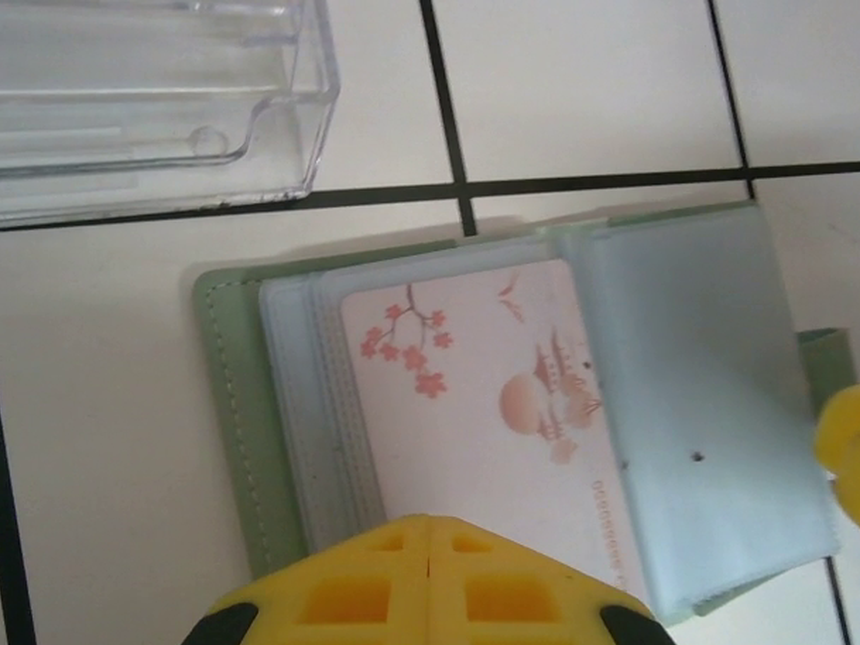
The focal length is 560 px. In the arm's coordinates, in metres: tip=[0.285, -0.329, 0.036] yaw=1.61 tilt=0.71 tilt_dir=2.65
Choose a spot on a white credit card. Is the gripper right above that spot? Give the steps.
White credit card: at (494, 410)
Going straight down, the gripper lands at: (390, 525)
Offset right in the image ≈ 0.023 m
Offset up in the image ≈ 0.022 m
Image right, in the arm's axes = (cos(yaw), sin(yaw)) = (cos(1.61), sin(1.61)) = (-0.039, 0.999)
Image up, in the arm's axes = (-sin(yaw), cos(yaw)) = (-0.999, -0.039)
Move = offset right × image right + offset up × image up = 0.023 × (-0.039, 0.999) + 0.022 × (-0.999, -0.039) = (-0.023, 0.022) m
New position = tip + move = (0.285, -0.329) + (-0.023, 0.022) = (0.262, -0.307) m
Length of the move = √((-0.023)² + 0.022²) = 0.032 m
Lined up (within 0.02 m)? 0.032 ≥ 0.02, so no
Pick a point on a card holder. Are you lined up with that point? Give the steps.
Card holder: at (235, 410)
Going straight down, the gripper lands at: (390, 525)
Offset right in the image ≈ -0.030 m
Offset up in the image ≈ 0.022 m
Image right, in the arm's axes = (cos(yaw), sin(yaw)) = (cos(1.61), sin(1.61)) = (-0.039, 0.999)
Image up, in the arm's axes = (-sin(yaw), cos(yaw)) = (-0.999, -0.039)
Move = offset right × image right + offset up × image up = -0.030 × (-0.039, 0.999) + 0.022 × (-0.999, -0.039) = (-0.021, -0.031) m
New position = tip + move = (0.285, -0.329) + (-0.021, -0.031) = (0.264, -0.360) m
Length of the move = √((-0.021)² + (-0.031)²) = 0.037 m
Lined up (within 0.02 m)? 0.037 ≥ 0.02, so no
